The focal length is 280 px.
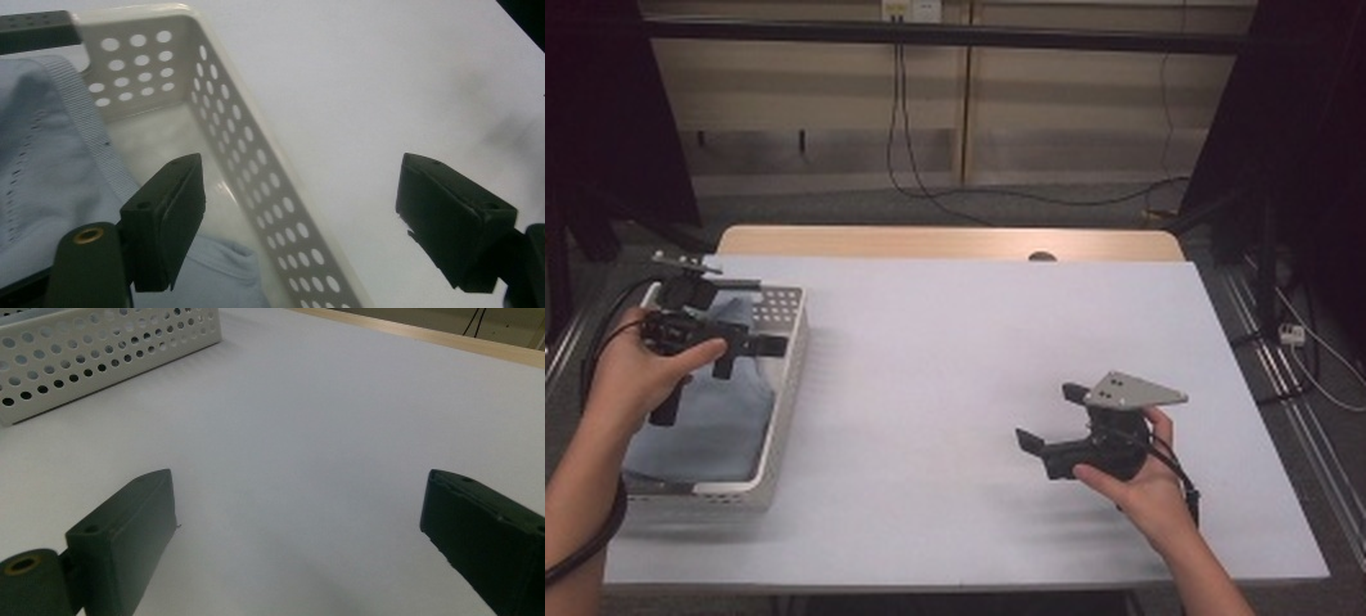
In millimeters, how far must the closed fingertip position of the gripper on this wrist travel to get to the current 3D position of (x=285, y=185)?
32

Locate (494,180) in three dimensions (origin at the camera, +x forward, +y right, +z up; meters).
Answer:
(0.324, 0.259, -0.031)

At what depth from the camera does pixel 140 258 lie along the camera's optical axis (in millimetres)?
65

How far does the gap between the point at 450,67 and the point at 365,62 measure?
0.485 ft

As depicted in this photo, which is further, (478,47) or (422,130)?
(478,47)

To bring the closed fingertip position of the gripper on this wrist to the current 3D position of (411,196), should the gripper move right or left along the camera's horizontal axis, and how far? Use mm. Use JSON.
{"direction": "right", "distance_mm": 35}

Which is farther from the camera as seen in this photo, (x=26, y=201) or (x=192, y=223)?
(x=26, y=201)

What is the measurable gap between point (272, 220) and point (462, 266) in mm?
113

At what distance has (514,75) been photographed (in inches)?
16.99

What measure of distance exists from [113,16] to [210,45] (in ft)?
0.166

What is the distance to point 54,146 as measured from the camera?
0.460 feet

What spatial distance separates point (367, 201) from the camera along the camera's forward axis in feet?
0.830

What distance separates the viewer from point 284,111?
262mm

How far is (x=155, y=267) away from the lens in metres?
0.066

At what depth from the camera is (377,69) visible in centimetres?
32.8

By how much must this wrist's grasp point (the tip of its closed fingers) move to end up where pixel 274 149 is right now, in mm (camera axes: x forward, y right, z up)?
(30, -9, 10)

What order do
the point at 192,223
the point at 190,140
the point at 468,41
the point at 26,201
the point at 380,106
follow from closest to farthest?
the point at 192,223 < the point at 26,201 < the point at 190,140 < the point at 380,106 < the point at 468,41

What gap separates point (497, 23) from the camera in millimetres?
481

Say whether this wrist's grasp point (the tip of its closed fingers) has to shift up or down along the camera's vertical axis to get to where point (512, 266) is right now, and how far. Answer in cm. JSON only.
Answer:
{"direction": "down", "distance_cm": 1.8}

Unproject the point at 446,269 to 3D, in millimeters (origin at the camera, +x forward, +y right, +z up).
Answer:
(75, 47, -32)

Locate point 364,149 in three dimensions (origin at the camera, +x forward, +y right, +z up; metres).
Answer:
(0.275, 0.090, 0.005)

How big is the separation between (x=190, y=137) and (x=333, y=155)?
12.9 cm

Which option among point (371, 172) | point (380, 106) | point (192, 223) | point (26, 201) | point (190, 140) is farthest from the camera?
point (380, 106)

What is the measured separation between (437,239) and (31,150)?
175mm

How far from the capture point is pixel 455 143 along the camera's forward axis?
326 millimetres

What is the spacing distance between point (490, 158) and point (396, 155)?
14.6 cm

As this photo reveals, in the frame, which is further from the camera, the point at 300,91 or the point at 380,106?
the point at 380,106
